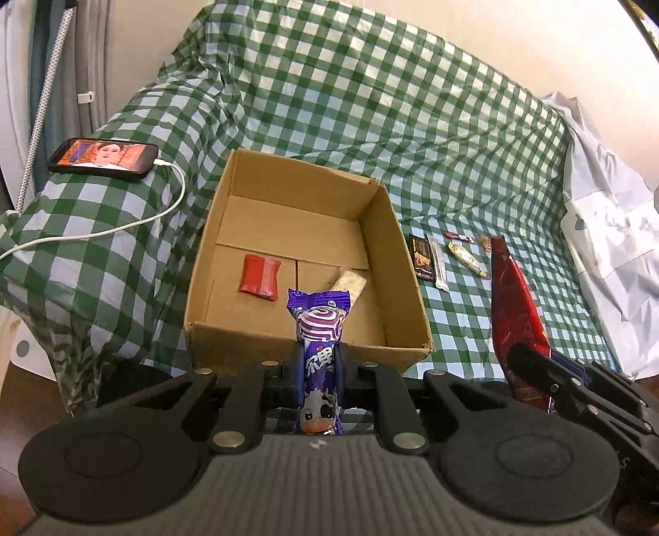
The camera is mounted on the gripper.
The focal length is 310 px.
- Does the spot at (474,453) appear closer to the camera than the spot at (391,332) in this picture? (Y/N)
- Y
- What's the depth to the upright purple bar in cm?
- 14.1 cm
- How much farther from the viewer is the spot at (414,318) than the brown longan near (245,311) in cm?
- not in frame
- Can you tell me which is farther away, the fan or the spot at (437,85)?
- not in frame
